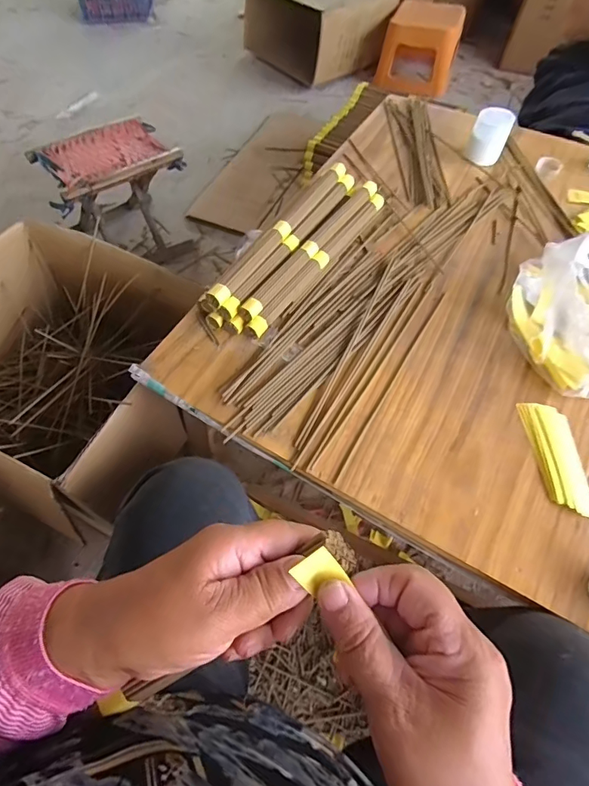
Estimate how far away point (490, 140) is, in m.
0.696
